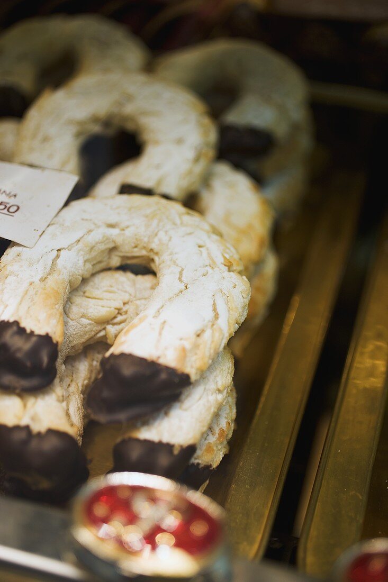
The distance between the camera and the spot at pixel [35, 479] comes out to 320 mm.
The chocolate-dipped end seen at [133, 389] lies at roughly 322 mm from the camera.
The horseshoe-shaped pastry seen at [127, 110] has a depth from the camera of 459 mm.
Comparing how far the spot at pixel [255, 13] and the spot at pixel [56, 449] are from the camera, the nearer is the spot at pixel [56, 449].
In this image, the depth of the spot at pixel [45, 405] is roughly 328 mm.
